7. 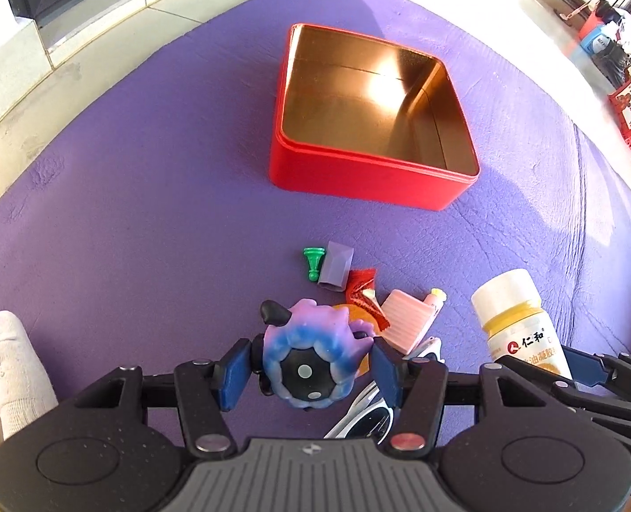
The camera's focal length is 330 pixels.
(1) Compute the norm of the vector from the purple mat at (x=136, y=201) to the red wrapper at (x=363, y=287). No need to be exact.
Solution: 196 mm
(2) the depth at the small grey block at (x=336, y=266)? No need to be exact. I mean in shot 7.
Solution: 253 mm
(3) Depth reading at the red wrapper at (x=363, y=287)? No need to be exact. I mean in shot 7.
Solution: 242 mm
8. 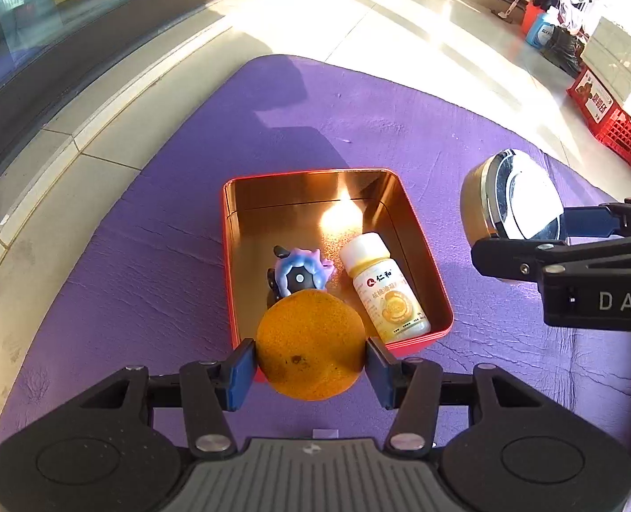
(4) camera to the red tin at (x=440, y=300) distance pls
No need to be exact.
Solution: 269 mm
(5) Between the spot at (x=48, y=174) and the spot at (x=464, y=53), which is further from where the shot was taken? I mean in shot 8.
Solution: The spot at (x=464, y=53)
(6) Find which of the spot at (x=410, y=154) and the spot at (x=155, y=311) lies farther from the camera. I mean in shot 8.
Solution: The spot at (x=410, y=154)
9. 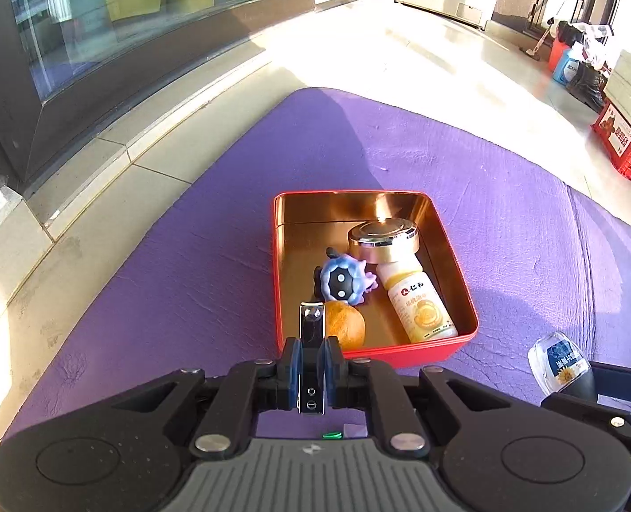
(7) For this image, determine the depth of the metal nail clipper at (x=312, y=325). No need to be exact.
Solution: 145 mm
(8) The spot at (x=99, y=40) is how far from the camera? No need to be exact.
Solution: 414 mm
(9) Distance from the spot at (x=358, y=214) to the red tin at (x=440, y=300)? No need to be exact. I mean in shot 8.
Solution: 142 mm
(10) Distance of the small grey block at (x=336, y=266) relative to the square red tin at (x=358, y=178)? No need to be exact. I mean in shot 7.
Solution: 72 mm
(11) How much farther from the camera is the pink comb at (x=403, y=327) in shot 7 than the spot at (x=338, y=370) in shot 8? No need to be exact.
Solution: 114 mm
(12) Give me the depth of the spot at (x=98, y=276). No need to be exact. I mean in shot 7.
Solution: 222 mm
